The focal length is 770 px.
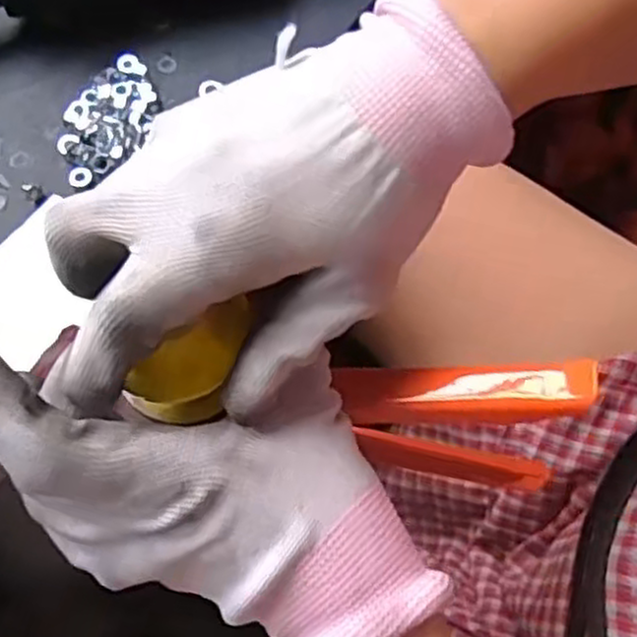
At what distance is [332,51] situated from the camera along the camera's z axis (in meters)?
0.24

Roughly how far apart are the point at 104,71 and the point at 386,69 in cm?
19.5

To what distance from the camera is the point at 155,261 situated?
0.700 feet

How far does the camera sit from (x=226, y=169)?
0.719 feet

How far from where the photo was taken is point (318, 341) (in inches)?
9.16

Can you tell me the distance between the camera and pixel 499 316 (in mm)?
447

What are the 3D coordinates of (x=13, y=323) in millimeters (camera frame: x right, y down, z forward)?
(-121, 2, 299)

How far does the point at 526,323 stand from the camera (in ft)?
1.47

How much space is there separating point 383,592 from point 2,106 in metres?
0.28

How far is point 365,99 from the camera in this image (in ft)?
0.74

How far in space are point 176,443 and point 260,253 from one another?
6.2cm

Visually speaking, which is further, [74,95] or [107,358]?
[74,95]

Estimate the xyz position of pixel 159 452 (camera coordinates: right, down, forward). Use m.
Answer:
(-0.047, 0.039, 0.223)

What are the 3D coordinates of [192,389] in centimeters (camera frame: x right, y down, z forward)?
(-3.9, 2.2, 23.7)

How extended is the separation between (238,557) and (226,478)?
2.5 cm

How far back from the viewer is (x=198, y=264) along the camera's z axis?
214 mm

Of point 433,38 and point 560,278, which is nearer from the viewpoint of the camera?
point 433,38

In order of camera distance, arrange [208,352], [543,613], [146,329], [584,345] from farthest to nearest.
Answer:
[584,345] → [543,613] → [208,352] → [146,329]

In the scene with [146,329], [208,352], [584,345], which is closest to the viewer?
[146,329]

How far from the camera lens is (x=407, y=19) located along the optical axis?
23.2 cm

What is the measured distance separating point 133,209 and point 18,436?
0.233 ft

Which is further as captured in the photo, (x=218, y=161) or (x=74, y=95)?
(x=74, y=95)

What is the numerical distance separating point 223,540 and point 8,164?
219 mm
